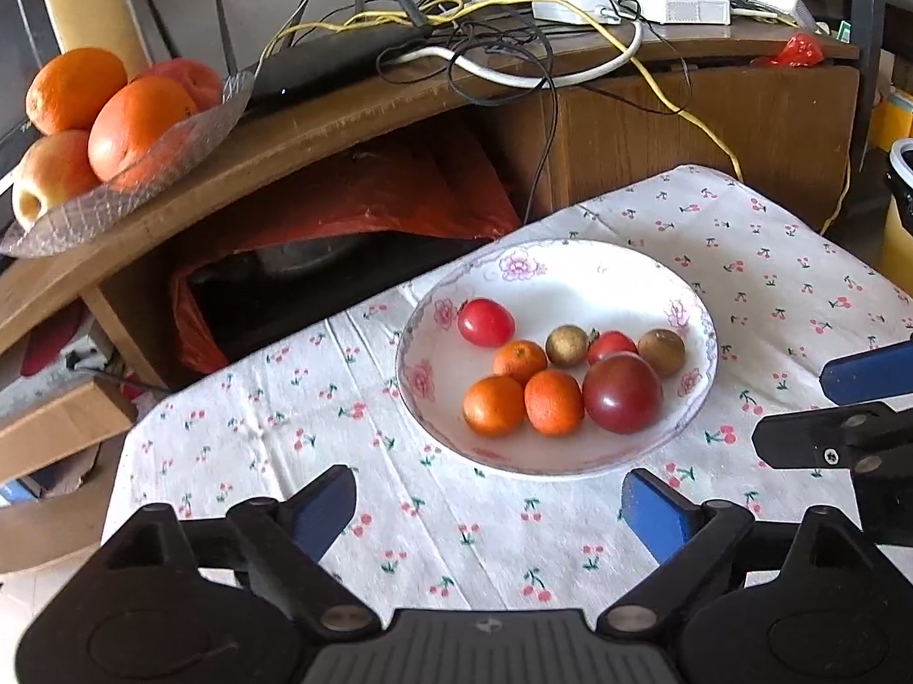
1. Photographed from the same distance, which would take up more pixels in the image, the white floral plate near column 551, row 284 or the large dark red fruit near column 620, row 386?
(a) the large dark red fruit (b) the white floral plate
b
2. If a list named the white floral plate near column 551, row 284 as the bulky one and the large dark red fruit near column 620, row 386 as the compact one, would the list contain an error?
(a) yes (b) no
b
